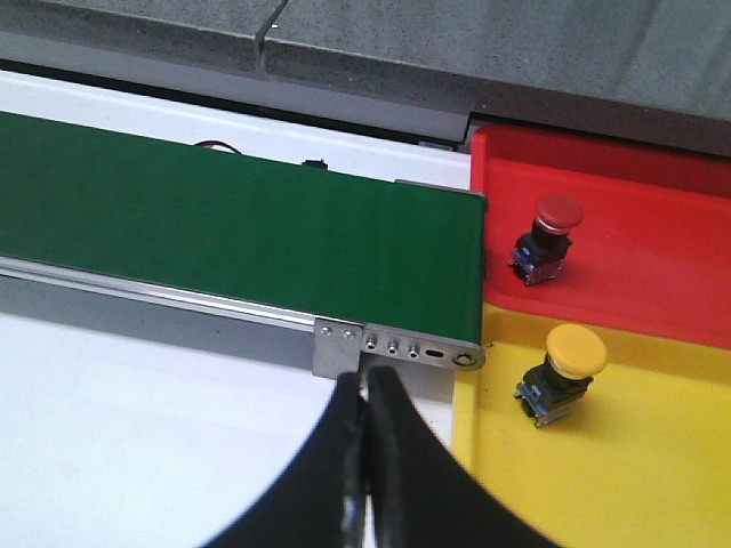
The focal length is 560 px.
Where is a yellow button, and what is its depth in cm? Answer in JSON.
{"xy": [577, 351], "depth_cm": 35.6}
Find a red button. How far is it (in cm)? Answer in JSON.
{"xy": [556, 210], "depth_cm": 44.6}
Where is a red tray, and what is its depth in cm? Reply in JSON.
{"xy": [648, 259], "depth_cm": 52.5}
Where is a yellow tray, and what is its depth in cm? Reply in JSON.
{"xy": [631, 470], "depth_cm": 38.5}
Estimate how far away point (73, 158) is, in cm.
45.3
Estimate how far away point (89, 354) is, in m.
0.41
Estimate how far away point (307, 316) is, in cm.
37.2
